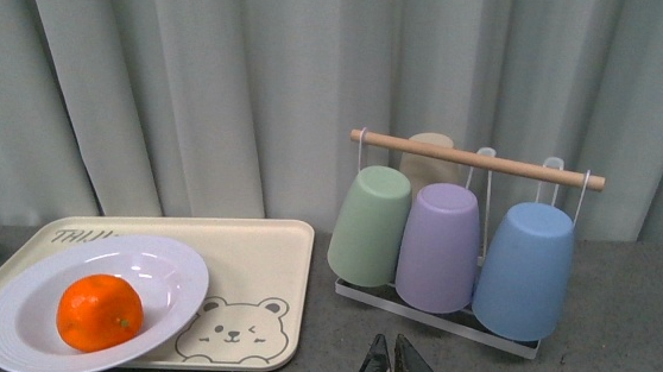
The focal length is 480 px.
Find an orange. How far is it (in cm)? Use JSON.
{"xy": [99, 315], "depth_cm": 44.7}
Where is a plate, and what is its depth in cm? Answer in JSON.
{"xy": [168, 273], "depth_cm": 57.1}
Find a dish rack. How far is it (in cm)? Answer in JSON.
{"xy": [461, 323], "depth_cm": 49.4}
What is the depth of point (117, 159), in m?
0.620
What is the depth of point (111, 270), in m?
0.580
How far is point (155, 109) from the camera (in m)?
0.606
